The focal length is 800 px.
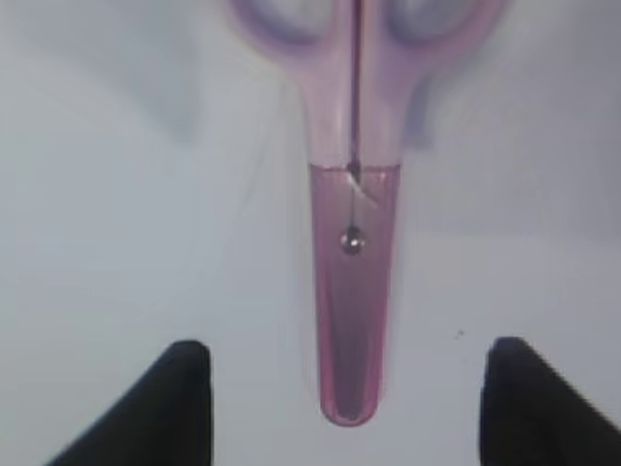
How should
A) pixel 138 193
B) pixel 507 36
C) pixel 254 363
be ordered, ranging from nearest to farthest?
pixel 507 36 → pixel 138 193 → pixel 254 363

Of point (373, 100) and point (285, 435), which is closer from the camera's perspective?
point (373, 100)

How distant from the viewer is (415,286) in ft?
0.59

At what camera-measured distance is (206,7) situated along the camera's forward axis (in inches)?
6.03

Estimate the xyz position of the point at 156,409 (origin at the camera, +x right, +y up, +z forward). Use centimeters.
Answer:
(-1.8, -2.1, 9.7)

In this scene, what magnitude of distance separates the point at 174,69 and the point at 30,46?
29 mm

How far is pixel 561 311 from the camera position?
182 mm

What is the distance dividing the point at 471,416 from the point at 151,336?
79 mm

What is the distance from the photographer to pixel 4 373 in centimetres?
20.1

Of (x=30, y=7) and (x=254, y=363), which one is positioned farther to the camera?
(x=254, y=363)

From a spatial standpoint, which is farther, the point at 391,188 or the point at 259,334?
the point at 259,334

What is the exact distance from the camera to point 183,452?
103 millimetres

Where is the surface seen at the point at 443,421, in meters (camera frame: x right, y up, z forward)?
(0.033, -0.046, 0.199)

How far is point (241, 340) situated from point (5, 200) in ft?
0.20

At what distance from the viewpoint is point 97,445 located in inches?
3.53

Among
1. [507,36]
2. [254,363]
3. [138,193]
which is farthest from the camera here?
[254,363]

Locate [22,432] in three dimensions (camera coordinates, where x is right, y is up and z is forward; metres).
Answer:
(-0.073, -0.050, 0.210)

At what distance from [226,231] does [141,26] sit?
0.05m

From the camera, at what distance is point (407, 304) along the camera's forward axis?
0.18 meters

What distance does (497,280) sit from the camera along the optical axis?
17.9 centimetres

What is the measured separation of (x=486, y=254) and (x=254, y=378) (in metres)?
0.06

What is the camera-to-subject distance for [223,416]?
0.20 m
